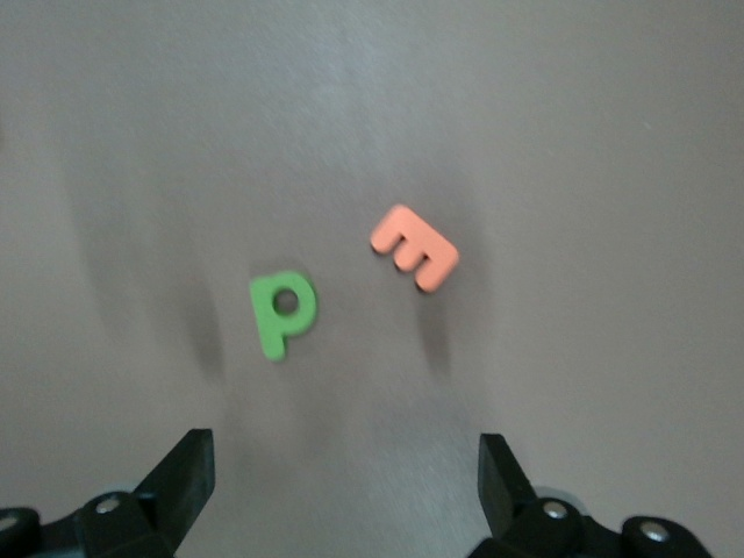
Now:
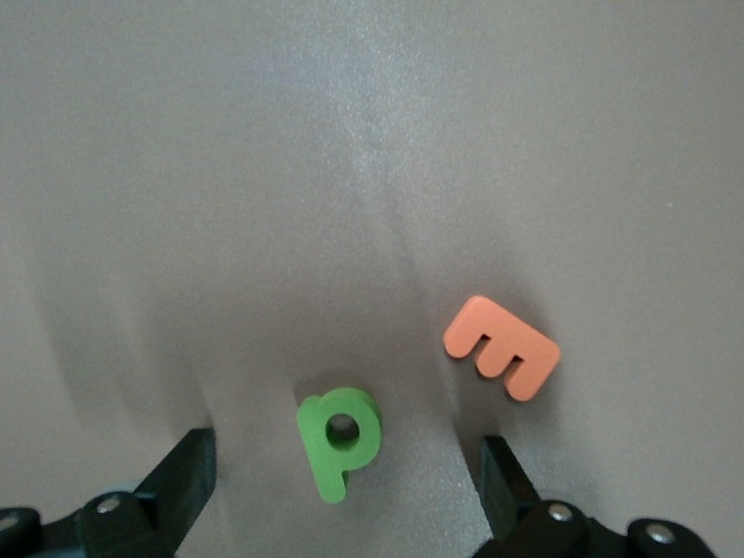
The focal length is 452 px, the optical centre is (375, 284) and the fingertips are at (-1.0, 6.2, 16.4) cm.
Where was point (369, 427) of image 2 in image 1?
[307, 300]
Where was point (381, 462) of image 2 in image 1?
[315, 333]
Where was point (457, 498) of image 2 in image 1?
[372, 368]
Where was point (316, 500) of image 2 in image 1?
[260, 355]
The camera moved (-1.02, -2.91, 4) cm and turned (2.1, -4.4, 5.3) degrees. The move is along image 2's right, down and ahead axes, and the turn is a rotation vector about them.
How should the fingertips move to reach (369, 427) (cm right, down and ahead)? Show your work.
Match in image 1: (307, 300)
Lens distortion: small
Corrected for the turn = (307, 300) rotated by (-2.1, 4.4, -5.3) degrees = (345, 321)
Shift in y = 321 - 427 = -106 px
Pixels from centre = 321 - 284 = 37 px
Depth = (focal length * move down - pixels from centre * move ahead) / shift = (452 * (-2.91) - 37 * 4) / (-106) = (-1315.32 - 148) / (-106) = -1463.32 / (-106) = 13.8 cm
Right of the camera = (x - centre x) * depth / focal length = (369 - 375) * 13.8 / 452 = -0.2 cm
Down from the camera = (y - centre y) * depth / focal length = (427 - 284) * 13.8 / 452 = 4.4 cm
Offset = (right, down, depth) - fingertips = (-0.2, 4.4, 13.8) - (-1.0, 6.2, 16.4) = (0.8, -1.8, -2.6) cm
If I closed now, would that point be between the fingertips? no
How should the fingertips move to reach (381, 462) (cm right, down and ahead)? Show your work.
Match in image 1: (315, 333)
Lens distortion: small
Corrected for the turn = (315, 333) rotated by (-2.1, 4.4, -5.3) degrees = (355, 353)
Shift in y = 353 - 462 = -109 px
Pixels from centre = 353 - 284 = 69 px
Depth = (focal length * move down - pixels from centre * move ahead) / shift = (452 * (-2.91) - 69 * 4) / (-109) = (-1315.32 - 276) / (-109) = -1591.32 / (-109) = 14.6 cm
Right of the camera = (x - centre x) * depth / focal length = (381 - 375) * 14.6 / 452 = 0.2 cm
Down from the camera = (y - centre y) * depth / focal length = (462 - 284) * 14.6 / 452 = 5.7 cm
Offset = (right, down, depth) - fingertips = (0.2, 5.7, 14.6) - (-1.0, 6.2, 16.4) = (1.2, -0.5, -1.8) cm
If I closed now, would that point be between the fingertips? yes
